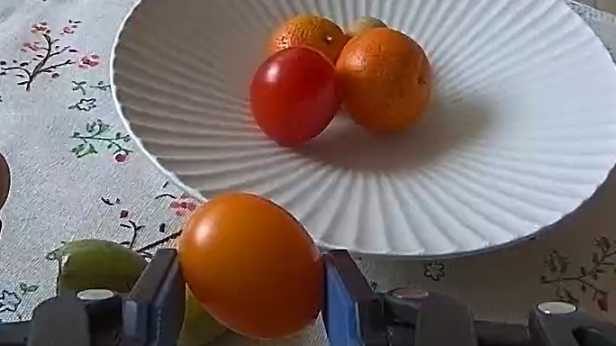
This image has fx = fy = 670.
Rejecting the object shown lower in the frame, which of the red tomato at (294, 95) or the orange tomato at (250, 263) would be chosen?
the red tomato
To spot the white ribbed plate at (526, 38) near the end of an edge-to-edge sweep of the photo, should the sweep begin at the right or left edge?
left
